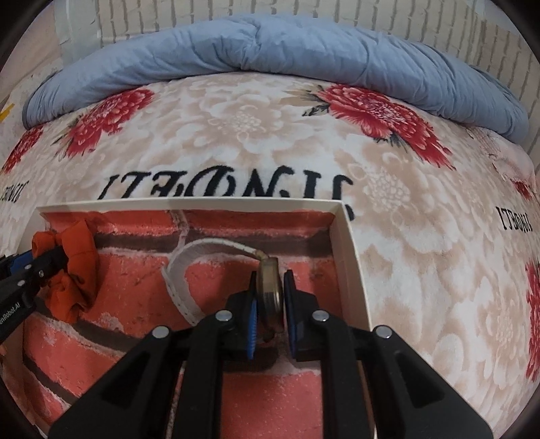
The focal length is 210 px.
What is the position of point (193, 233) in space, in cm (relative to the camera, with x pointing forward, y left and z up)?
(15.3, 6.0, -0.9)

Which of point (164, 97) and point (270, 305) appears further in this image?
point (164, 97)

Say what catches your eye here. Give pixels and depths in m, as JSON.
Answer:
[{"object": "watch", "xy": [268, 287], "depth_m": 0.092}]

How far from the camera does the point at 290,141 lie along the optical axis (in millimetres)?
223

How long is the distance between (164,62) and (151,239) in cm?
44.6

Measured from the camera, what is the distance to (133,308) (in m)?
0.116

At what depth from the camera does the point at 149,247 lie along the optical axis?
14.4 cm

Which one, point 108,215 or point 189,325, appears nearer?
point 189,325

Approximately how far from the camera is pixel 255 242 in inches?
5.99

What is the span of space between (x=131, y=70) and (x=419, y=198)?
2.050 feet

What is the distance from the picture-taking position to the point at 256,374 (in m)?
0.102

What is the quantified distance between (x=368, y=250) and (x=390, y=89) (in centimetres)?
43.3

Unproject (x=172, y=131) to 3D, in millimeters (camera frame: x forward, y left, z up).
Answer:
(236, 130, 119)

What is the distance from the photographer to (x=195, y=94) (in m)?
0.304

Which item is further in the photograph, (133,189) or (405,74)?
(405,74)

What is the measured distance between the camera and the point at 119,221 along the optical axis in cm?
14.5

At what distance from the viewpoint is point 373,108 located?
31.1 cm

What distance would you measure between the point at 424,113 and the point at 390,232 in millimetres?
449
